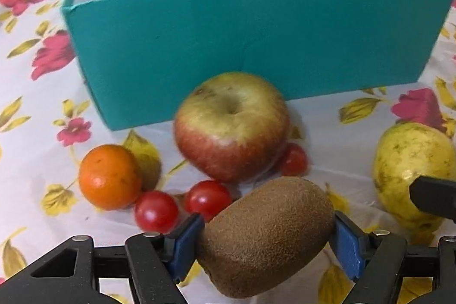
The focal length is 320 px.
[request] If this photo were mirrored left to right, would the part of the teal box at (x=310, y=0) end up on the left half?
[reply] yes
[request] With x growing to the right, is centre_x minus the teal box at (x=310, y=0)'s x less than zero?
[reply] yes
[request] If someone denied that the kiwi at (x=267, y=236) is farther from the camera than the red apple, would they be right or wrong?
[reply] right
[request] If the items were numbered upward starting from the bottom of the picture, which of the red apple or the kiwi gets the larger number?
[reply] the red apple
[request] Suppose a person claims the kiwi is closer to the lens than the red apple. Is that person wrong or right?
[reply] right
